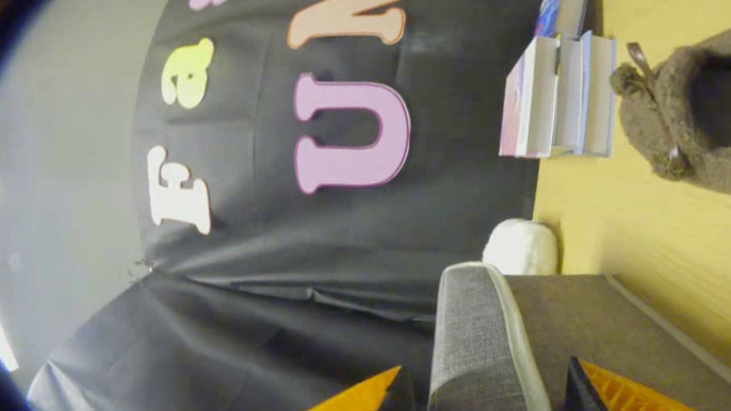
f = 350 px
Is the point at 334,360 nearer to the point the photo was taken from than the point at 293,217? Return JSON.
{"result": true}
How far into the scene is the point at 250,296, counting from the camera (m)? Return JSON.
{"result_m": 1.016}
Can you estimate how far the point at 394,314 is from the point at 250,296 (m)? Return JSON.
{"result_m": 0.456}
